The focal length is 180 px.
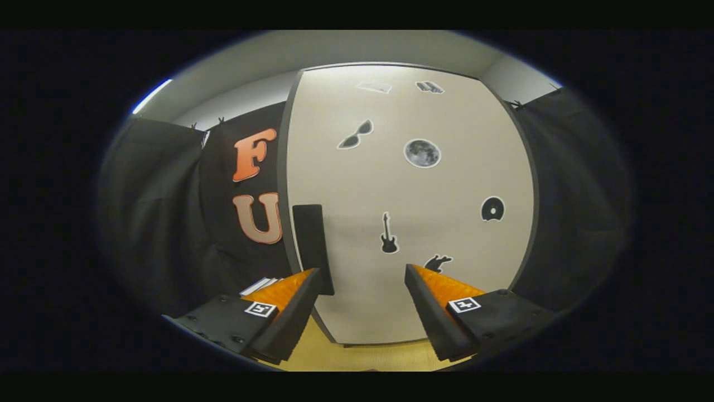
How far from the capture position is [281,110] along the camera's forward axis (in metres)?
0.891

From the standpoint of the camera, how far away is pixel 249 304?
0.237 feet

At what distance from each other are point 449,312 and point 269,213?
92.2 cm

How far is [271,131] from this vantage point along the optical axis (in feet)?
2.863

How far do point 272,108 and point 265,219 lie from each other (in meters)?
0.805

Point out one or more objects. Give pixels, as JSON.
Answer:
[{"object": "tall pale cabinet door", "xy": [410, 190]}, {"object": "dark upright handle", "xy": [312, 245]}, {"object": "yellowish tabletop", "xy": [357, 357]}]

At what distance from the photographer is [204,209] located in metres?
0.831

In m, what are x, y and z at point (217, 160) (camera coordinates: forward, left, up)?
(0.883, 0.937, 0.358)

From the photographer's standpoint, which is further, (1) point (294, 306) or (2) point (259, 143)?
(2) point (259, 143)

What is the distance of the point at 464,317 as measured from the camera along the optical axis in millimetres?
61

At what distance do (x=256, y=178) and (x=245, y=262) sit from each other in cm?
56.2

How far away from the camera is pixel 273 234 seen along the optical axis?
0.847 metres

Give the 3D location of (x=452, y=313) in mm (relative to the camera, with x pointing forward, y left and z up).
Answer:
(70, -47, -62)

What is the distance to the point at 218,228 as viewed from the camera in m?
0.862

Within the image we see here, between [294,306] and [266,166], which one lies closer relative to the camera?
[294,306]

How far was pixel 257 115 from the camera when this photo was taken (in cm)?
90.1

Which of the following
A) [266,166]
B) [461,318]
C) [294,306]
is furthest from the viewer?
[266,166]

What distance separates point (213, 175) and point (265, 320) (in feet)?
4.076
